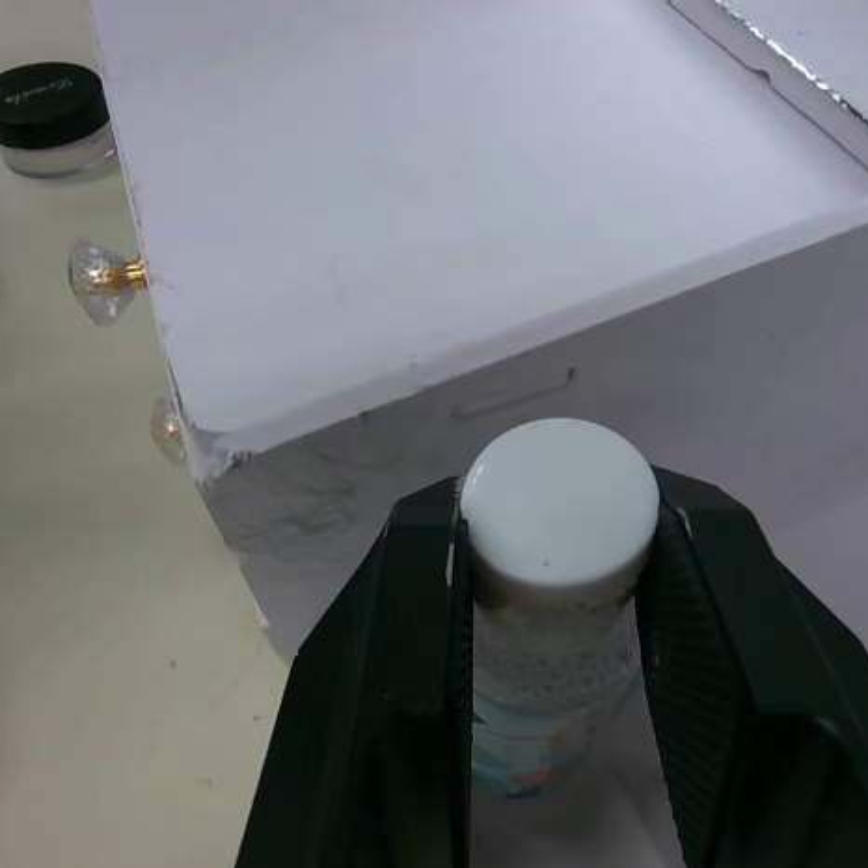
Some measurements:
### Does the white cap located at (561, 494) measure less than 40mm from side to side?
Yes.

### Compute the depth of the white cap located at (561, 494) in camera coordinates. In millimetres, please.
84mm.

